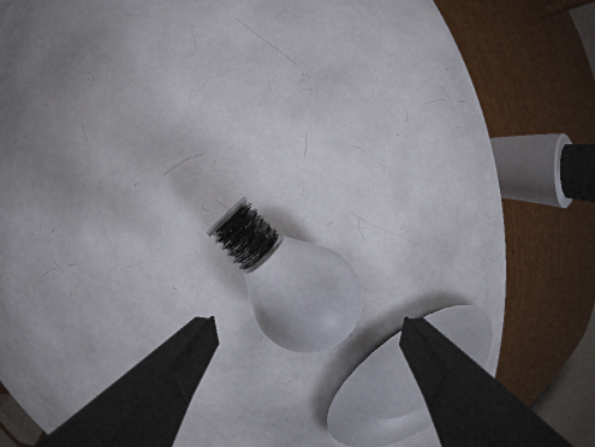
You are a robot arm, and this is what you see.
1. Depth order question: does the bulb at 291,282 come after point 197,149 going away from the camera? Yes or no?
no
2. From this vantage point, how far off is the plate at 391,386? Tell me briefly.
I'd say 18.6 cm.
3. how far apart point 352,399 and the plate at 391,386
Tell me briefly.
Estimated: 4.2 cm.
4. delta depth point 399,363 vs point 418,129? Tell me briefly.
Close to 3.0 cm.
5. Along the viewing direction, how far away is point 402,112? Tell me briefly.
That's 14.8 cm.
